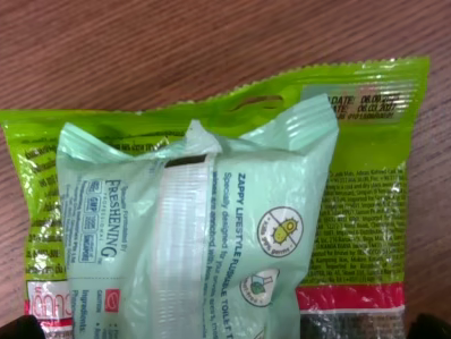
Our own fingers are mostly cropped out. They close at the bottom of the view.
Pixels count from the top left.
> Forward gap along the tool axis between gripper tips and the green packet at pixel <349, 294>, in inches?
1.0 inches.
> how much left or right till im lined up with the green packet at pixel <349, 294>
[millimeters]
Roughly 42 millimeters right.
